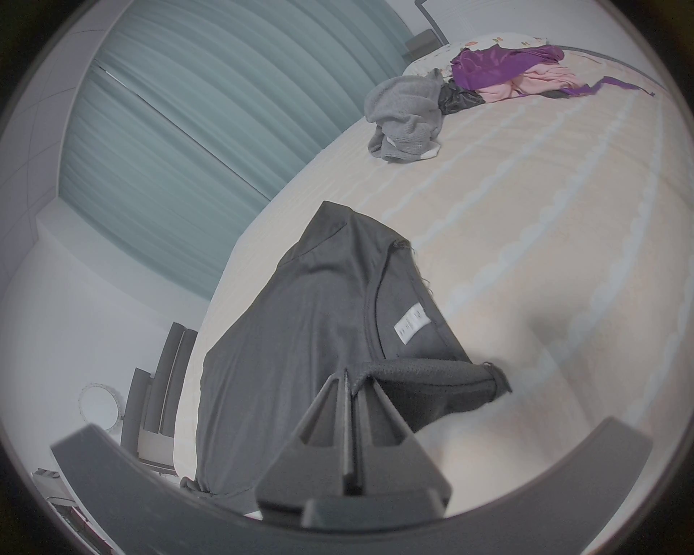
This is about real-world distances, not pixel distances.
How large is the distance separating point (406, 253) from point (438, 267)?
40 mm

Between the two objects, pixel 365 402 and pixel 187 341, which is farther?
pixel 187 341

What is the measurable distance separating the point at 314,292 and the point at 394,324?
0.132 meters

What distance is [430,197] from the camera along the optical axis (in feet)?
0.681

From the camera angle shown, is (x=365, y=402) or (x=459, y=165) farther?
(x=459, y=165)

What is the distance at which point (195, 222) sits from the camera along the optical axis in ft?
4.567

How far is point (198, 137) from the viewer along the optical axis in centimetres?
93.6

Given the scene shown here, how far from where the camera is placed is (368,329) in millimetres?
173

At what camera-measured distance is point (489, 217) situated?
0.145 m

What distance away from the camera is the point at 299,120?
104.0 centimetres

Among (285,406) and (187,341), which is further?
(187,341)

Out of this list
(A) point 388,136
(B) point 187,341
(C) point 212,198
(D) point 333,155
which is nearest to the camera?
(A) point 388,136

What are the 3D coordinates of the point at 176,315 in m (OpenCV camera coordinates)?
(-1.967, 0.437, 1.676)

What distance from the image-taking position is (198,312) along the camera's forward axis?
6.315 ft

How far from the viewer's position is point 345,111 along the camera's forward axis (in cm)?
103.9

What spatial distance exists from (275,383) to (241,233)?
5.614 feet

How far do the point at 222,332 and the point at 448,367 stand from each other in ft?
1.860

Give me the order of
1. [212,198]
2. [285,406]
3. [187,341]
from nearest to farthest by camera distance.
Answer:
1. [285,406]
2. [212,198]
3. [187,341]

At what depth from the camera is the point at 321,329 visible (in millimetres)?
211

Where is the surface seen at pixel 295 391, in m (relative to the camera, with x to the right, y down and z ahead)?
(-0.059, 0.130, 0.190)

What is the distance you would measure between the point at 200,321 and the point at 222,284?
167.3 centimetres

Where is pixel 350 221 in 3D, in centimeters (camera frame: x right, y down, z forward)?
(0.6, -8.5, 27.5)

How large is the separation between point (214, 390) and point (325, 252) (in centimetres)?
39.1
